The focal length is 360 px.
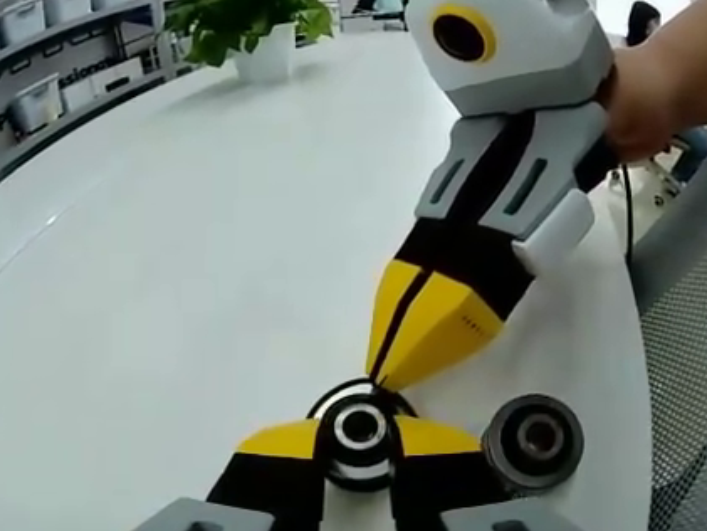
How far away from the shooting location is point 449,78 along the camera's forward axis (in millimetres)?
130

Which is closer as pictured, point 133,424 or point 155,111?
point 133,424

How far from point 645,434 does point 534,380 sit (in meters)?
0.069

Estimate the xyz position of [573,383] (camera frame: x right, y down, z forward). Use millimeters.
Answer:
(106, 59, 142)

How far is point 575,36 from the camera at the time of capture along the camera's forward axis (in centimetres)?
8.2

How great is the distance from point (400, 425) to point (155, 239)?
25.1 centimetres

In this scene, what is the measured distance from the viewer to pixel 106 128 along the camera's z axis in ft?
2.112

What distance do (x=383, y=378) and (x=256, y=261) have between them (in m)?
0.135

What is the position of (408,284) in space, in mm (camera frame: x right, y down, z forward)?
(21, 7, 134)

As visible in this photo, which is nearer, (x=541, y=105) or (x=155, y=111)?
(x=541, y=105)

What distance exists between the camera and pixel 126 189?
0.351m

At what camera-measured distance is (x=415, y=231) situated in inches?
5.80

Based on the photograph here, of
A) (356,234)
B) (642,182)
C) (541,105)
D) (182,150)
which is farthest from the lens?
(642,182)

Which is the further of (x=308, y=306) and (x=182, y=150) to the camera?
(x=182, y=150)

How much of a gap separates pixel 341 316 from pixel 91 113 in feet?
8.793

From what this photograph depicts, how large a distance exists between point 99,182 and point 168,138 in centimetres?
13.2

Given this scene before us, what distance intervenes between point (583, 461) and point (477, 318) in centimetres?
8.8

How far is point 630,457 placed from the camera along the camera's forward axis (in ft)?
0.349

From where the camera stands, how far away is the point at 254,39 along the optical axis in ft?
1.934

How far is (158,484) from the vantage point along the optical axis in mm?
120

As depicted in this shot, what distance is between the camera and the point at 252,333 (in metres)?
0.185

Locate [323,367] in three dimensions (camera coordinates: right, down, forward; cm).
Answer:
(-1.5, 4.9, 16.7)

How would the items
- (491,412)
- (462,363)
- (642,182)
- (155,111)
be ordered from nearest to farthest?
(491,412) < (462,363) < (155,111) < (642,182)
